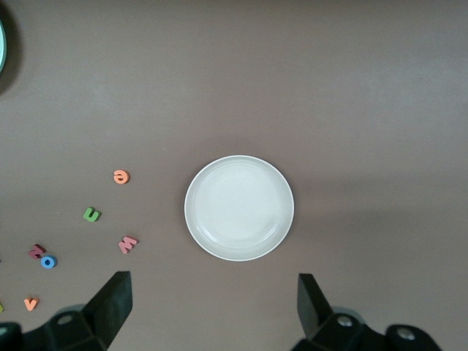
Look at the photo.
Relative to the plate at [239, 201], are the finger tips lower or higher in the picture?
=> lower
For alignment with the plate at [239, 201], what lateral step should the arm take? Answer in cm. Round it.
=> 2 centimetres to the right
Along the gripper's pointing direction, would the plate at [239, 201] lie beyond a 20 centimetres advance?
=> yes
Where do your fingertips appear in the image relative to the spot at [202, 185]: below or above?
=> below
